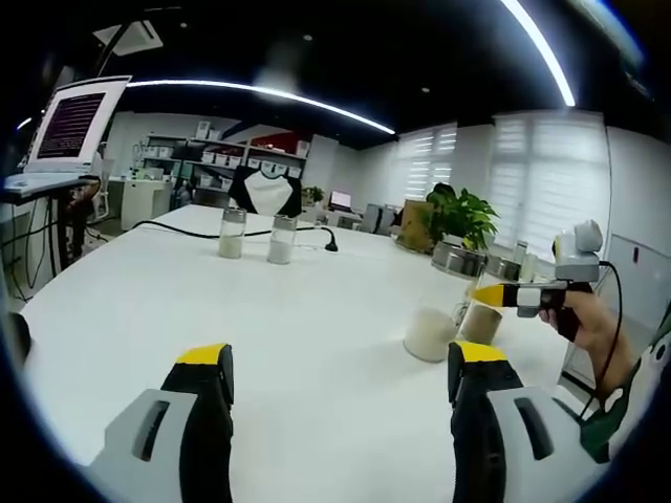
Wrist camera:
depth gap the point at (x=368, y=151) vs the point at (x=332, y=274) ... 467.2 cm
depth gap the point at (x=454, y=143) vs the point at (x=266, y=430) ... 265.4 cm
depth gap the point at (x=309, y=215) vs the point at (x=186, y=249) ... 258.4 cm
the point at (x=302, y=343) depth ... 19.3 cm
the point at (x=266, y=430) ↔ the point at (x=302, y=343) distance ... 10.3 cm
